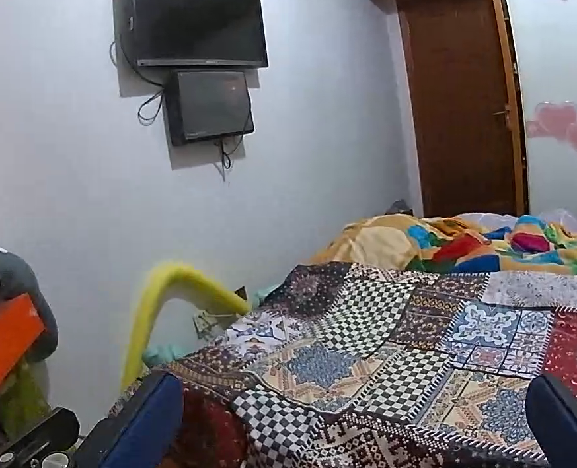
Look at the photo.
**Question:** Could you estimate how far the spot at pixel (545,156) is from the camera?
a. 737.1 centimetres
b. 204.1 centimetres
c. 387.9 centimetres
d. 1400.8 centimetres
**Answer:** b.

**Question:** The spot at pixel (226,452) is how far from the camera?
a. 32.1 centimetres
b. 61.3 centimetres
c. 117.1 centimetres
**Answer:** b.

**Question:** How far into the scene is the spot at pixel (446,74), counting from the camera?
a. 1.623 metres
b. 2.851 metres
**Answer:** b.

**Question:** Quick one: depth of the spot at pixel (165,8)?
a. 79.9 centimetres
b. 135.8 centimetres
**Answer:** b.

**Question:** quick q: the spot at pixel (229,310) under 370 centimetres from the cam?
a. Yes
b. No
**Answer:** a.

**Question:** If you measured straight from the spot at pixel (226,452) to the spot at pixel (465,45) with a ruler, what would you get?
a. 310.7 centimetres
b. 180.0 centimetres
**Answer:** a.

